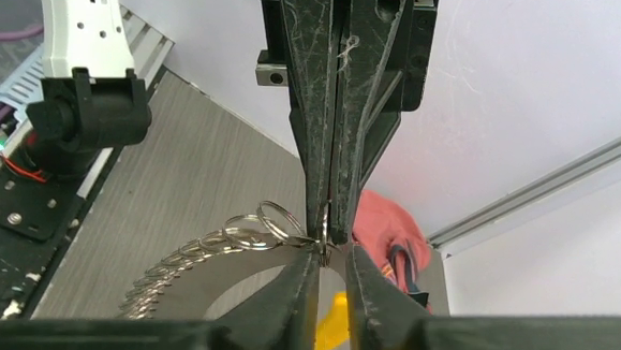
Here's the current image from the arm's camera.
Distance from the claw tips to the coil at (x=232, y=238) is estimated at 3.5 cm.
